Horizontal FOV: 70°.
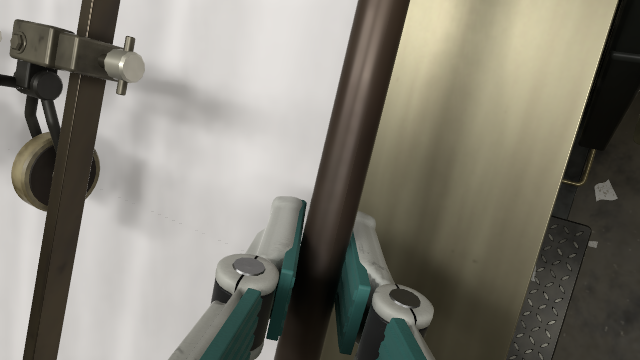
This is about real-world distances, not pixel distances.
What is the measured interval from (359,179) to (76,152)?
6.44 inches

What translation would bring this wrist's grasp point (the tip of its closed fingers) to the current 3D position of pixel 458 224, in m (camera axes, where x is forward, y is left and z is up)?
(0.037, -0.064, 0.006)

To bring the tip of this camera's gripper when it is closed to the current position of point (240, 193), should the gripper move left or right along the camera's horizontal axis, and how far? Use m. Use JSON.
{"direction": "left", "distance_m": 0.046}

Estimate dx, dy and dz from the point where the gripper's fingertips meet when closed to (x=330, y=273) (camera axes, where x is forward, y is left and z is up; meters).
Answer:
(-0.018, -0.004, -0.005)

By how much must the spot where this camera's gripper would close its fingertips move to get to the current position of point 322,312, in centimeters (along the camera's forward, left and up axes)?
(-1.6, -0.1, -1.8)

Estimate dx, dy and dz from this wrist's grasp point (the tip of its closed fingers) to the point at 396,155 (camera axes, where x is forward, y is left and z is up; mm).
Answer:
(49, -37, 38)

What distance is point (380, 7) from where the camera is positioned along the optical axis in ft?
0.458

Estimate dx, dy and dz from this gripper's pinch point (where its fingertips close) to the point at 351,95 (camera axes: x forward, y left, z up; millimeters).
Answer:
(-26, -11, 53)

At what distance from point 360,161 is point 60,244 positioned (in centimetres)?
18.3

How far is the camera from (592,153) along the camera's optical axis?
112.0 cm

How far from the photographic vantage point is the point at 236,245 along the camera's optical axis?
0.270 meters

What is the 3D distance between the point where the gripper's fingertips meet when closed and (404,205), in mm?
65

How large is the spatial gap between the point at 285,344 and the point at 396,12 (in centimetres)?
11.5

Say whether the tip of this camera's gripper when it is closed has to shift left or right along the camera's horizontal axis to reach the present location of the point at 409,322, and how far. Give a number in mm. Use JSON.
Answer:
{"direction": "right", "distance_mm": 24}

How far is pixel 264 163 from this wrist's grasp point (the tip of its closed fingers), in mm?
99

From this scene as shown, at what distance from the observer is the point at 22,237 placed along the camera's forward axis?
1.240 feet

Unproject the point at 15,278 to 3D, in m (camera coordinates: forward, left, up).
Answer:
(0.387, 0.258, -0.083)

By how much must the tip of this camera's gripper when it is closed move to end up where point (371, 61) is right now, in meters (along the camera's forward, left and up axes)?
(-0.029, -0.017, 0.063)

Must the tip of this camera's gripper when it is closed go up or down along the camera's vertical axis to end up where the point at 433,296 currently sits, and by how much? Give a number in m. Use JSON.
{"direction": "down", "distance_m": 0.029}

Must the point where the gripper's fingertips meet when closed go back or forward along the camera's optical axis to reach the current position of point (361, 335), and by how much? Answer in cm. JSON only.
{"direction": "back", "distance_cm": 3.0}
